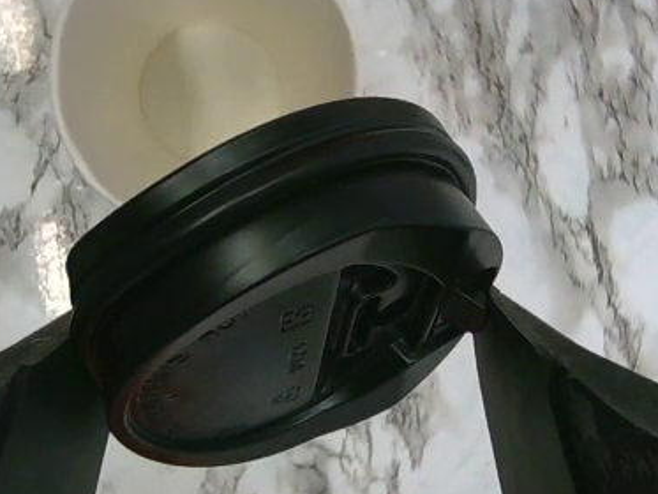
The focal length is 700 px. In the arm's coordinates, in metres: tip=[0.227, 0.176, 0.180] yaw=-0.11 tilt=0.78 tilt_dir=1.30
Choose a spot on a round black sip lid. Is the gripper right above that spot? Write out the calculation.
Round black sip lid: pixel (263, 300)
Spot straight below the gripper: (297, 312)
Offset right in the picture ~ -0.009 m
Offset up in the picture ~ 0.013 m
Picture right, in the arm's axes = (cos(yaw), sin(yaw)) = (cos(-0.11), sin(-0.11)) = (0.994, -0.110)
Picture up, in the arm's axes = (-sin(yaw), cos(yaw)) = (0.110, 0.994)
Move = offset right * picture right + offset up * picture up = -0.009 * (0.994, -0.110) + 0.013 * (0.110, 0.994) = (-0.008, 0.014) m
Goal = tip + move = (0.227, 0.176) + (-0.008, 0.014) = (0.219, 0.190) m
Length of the move = sqrt((-0.008)**2 + 0.014**2) = 0.016 m
Lined up (within 0.02 m)? 0.016 < 0.02, so yes
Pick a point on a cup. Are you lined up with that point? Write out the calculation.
Cup: pixel (205, 30)
Spot straight below the gripper: (297, 312)
Offset right in the picture ~ -0.020 m
Offset up in the picture ~ 0.086 m
Picture right, in the arm's axes = (cos(yaw), sin(yaw)) = (cos(-0.11), sin(-0.11)) = (0.994, -0.110)
Picture up, in the arm's axes = (-sin(yaw), cos(yaw)) = (0.110, 0.994)
Move = offset right * picture right + offset up * picture up = -0.020 * (0.994, -0.110) + 0.086 * (0.110, 0.994) = (-0.010, 0.088) m
Goal = tip + move = (0.227, 0.176) + (-0.010, 0.088) = (0.217, 0.264) m
Length of the move = sqrt((-0.010)**2 + 0.088**2) = 0.089 m
Lined up (within 0.02 m)? 0.089 >= 0.02, so no
